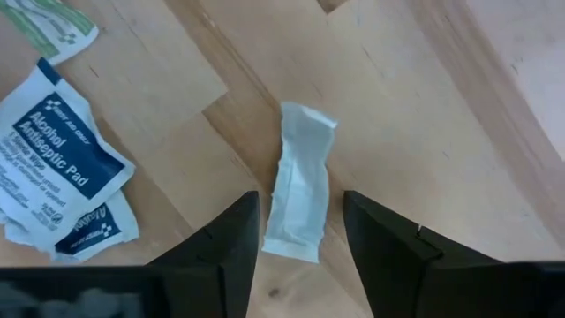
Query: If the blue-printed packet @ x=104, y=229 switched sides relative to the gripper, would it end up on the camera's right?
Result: yes
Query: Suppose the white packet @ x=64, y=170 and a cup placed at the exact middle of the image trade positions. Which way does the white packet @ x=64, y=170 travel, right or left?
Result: right
